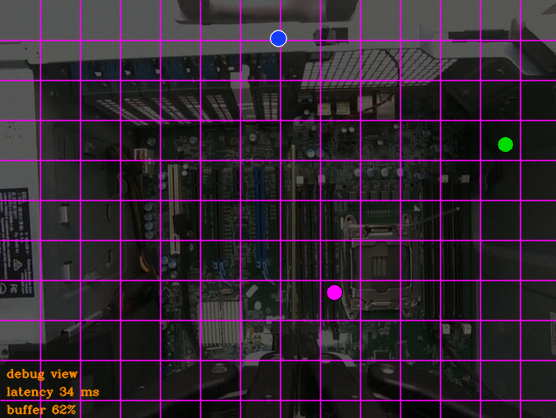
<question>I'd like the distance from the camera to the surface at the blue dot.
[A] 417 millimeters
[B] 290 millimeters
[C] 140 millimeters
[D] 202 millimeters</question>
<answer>[D] 202 millimeters</answer>
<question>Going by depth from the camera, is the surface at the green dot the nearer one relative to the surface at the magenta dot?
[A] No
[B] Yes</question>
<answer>[B] Yes</answer>
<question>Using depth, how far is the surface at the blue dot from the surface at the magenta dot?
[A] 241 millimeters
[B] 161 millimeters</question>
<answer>[A] 241 millimeters</answer>
